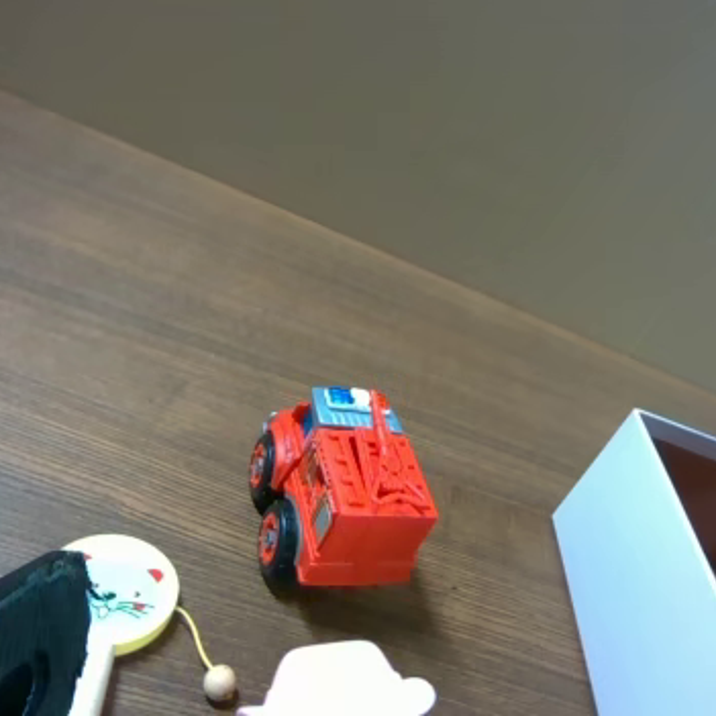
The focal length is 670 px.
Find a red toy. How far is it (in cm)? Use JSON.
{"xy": [339, 488], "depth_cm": 25.7}
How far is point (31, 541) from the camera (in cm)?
25.9
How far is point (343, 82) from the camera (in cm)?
55.0
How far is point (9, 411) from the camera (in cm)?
30.4
